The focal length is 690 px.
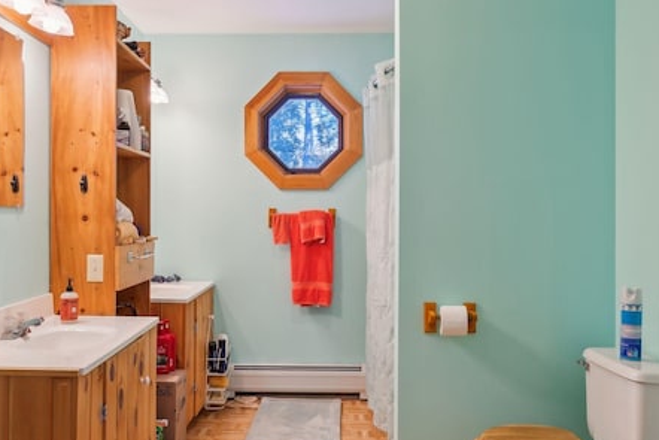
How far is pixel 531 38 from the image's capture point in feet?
9.52

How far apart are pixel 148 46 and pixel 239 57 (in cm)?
124

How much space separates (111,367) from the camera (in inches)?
85.1

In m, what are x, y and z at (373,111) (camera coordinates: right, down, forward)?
(0.25, -0.63, 4.02)

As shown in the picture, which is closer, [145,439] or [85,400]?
[85,400]

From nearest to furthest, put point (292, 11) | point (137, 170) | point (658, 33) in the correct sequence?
point (658, 33) → point (137, 170) → point (292, 11)

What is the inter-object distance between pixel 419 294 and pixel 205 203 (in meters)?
2.05

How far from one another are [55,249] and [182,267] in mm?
1744

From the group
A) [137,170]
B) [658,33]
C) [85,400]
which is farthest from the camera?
[137,170]

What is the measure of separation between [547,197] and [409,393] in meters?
0.99

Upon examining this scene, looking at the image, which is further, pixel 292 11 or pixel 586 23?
pixel 292 11

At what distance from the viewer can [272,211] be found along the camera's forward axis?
4.50 meters

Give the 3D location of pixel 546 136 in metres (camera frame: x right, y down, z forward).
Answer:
(0.89, -0.34, 2.90)

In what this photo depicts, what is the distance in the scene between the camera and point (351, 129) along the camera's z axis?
14.9 ft

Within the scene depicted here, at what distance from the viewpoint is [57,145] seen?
2786 millimetres

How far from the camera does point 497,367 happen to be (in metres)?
2.90

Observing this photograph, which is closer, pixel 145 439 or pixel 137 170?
pixel 145 439

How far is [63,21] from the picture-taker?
2435 mm

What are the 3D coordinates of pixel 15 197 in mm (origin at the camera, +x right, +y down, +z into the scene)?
(-1139, -81, 2456)

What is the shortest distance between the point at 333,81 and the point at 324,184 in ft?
2.21

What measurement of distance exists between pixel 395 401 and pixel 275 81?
92.9 inches

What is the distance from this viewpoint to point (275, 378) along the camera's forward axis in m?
4.49

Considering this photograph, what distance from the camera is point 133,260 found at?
3010 mm
